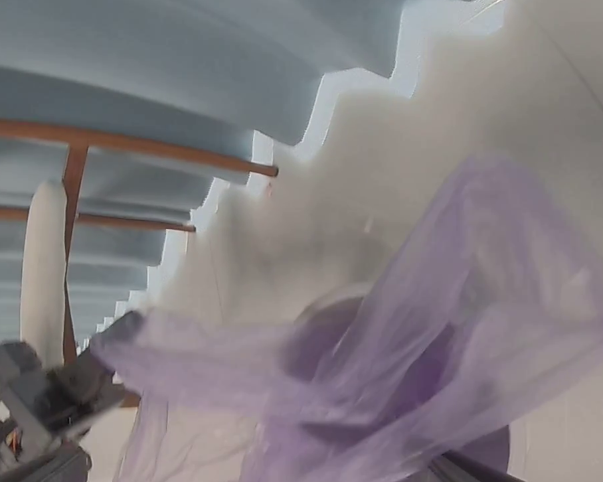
How far back from the lens is the spot at 244,58? I need it in mm. -> 490
I'd like the distance from the camera to the spot at 312,17. I need it in mm. -> 383
Which one is closer up, the spot at 343,273 or the spot at 158,258? -> spot at 343,273
